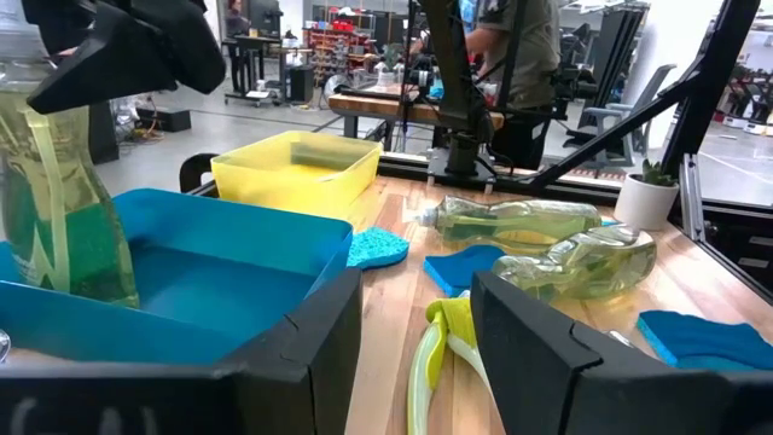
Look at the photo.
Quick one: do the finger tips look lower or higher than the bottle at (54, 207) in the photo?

The finger tips are lower in the photo.

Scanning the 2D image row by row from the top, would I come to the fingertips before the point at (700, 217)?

No.

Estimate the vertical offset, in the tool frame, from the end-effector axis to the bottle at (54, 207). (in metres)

The gripper's vertical error to the bottle at (54, 207), expressed in its own frame, is 0.032 metres down.

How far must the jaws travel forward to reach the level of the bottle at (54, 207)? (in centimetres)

Something like 17.5 centimetres.

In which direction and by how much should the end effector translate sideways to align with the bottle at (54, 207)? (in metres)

0.257 metres left to line up with the bottle at (54, 207).

